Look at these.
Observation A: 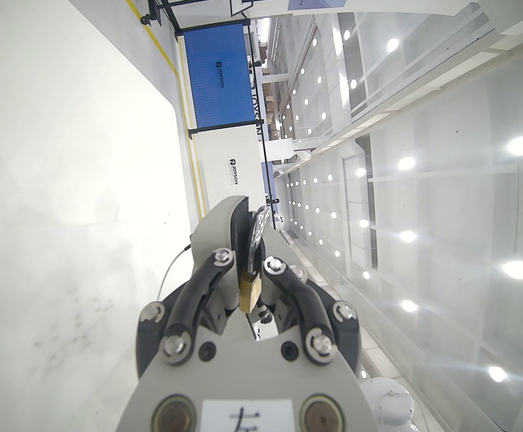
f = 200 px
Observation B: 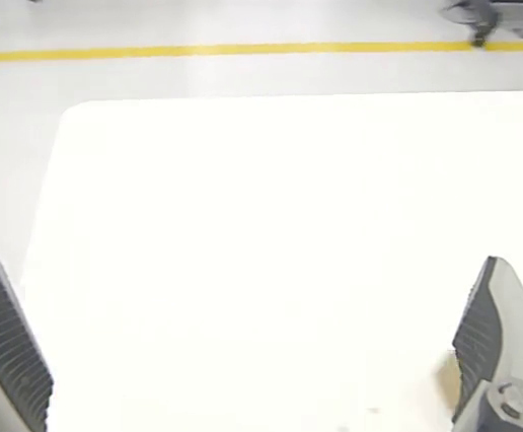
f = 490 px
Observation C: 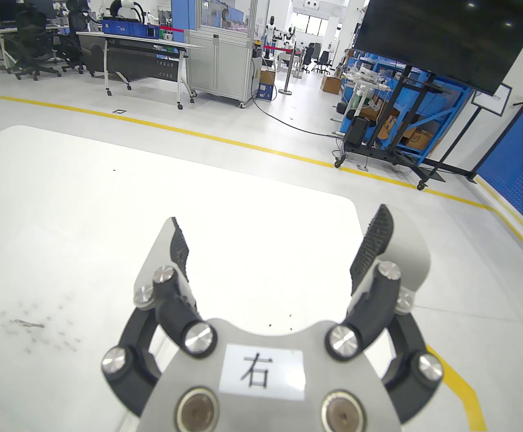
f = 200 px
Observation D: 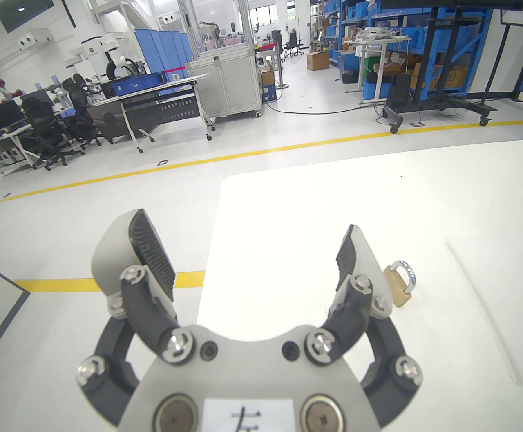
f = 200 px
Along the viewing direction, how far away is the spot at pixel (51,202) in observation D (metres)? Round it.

The depth is 2.2 m.

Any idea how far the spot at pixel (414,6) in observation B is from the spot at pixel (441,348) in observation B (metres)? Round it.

I'd say 2.6 m.

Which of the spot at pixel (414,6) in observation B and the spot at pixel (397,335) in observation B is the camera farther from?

Farther: the spot at pixel (414,6) in observation B

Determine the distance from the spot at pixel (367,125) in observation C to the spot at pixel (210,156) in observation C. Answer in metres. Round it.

My estimate is 1.7 m.

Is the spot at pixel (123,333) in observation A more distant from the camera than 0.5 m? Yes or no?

no

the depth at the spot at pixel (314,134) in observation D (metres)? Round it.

I'd say 2.2 m.

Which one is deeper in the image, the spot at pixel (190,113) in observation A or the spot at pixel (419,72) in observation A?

Farther: the spot at pixel (419,72) in observation A

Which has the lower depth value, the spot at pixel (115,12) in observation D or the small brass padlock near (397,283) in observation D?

The small brass padlock near (397,283) in observation D, by the look of it.

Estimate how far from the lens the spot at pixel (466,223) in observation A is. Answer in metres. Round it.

That's 4.7 m.

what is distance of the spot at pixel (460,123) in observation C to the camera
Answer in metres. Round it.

The spot at pixel (460,123) in observation C sits about 2.2 m away.

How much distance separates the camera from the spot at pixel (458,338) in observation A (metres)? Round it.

4.8 m.

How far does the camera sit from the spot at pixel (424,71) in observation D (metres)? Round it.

Approximately 1.9 m.

